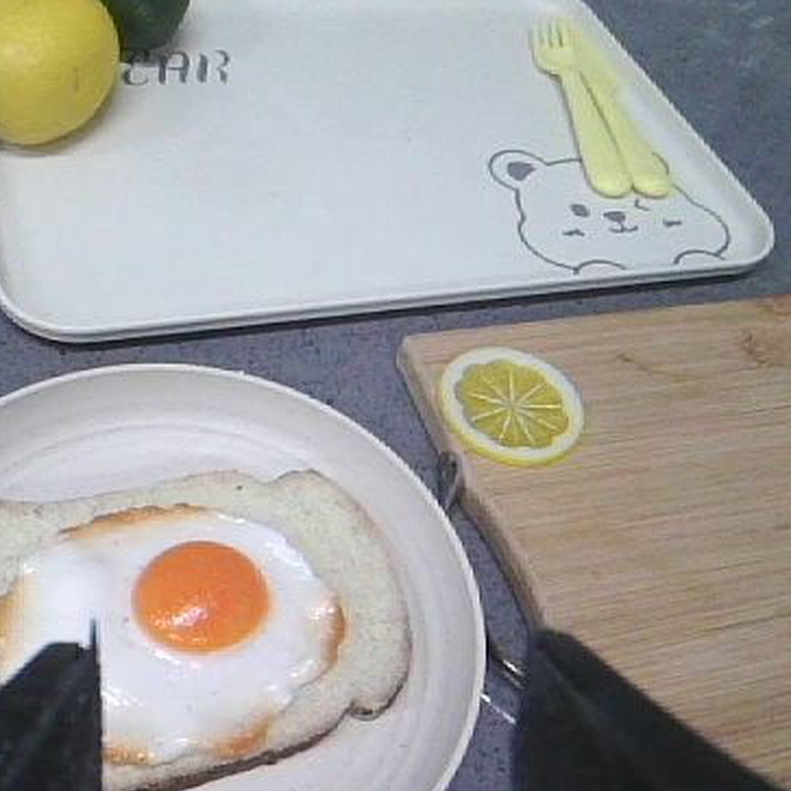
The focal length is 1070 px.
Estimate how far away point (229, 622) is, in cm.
33.0
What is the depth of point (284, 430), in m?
0.40
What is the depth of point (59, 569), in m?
0.33
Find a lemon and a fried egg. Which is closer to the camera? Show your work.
Lemon: pixel (508, 404), depth ≈ 42.2 cm
Fried egg: pixel (212, 622), depth ≈ 32.9 cm
Comparison: 32.9 < 42.2
Closer: fried egg
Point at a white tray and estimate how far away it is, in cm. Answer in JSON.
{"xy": [338, 144], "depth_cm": 54.6}
